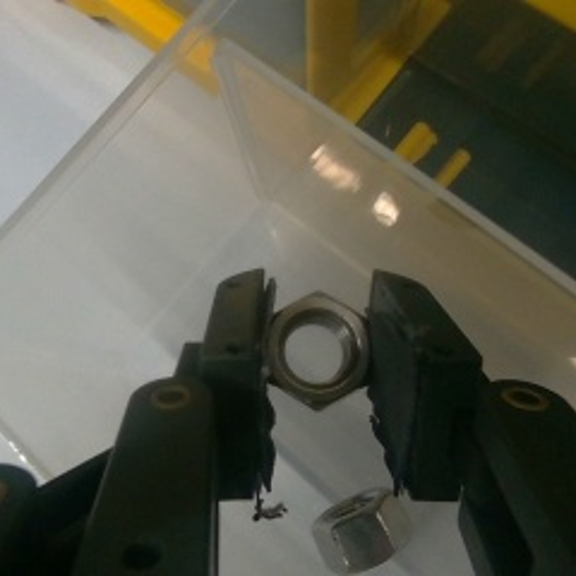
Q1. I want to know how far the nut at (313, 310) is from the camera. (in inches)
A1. 3.5 in

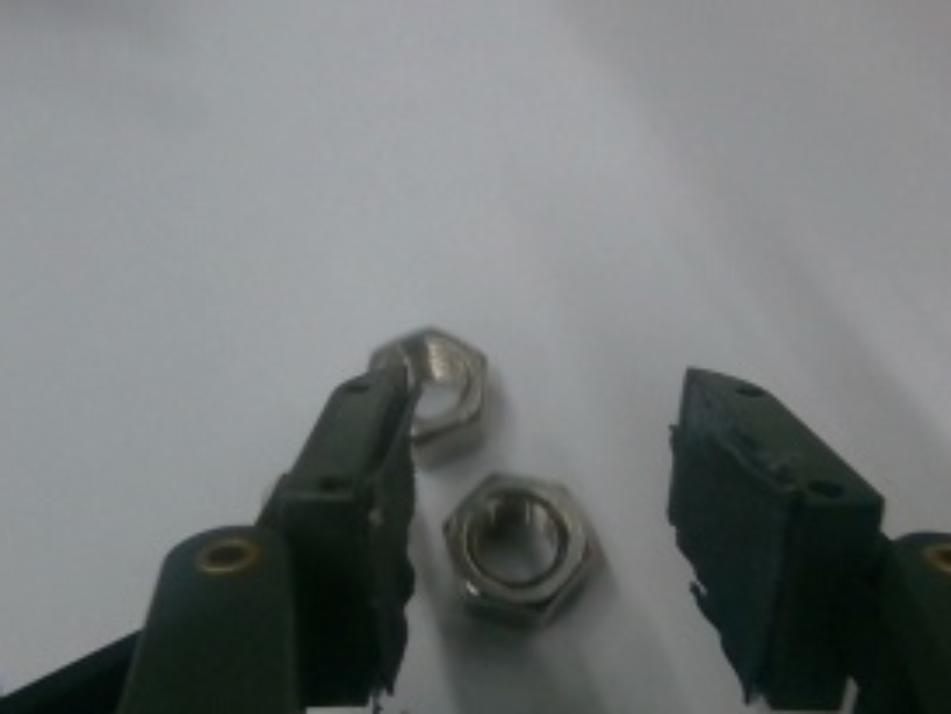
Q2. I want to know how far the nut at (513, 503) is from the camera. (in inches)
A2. 5.0 in

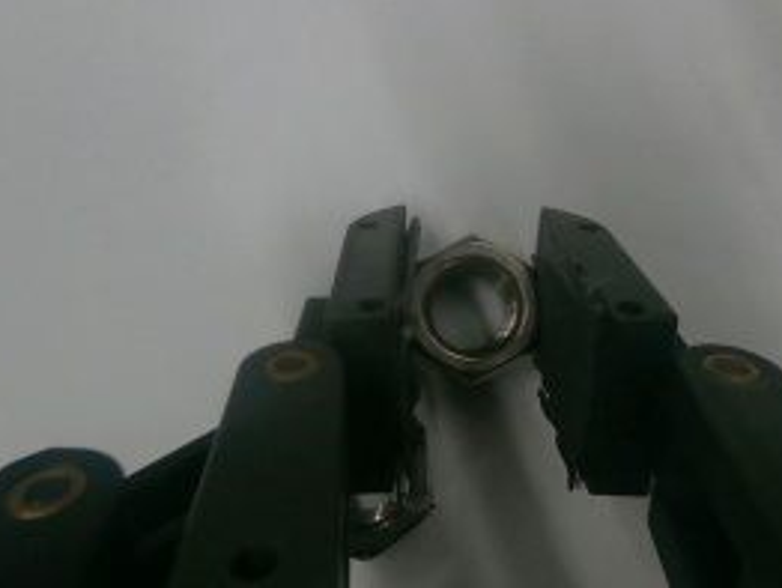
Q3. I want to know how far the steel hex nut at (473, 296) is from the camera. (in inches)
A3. 3.7 in

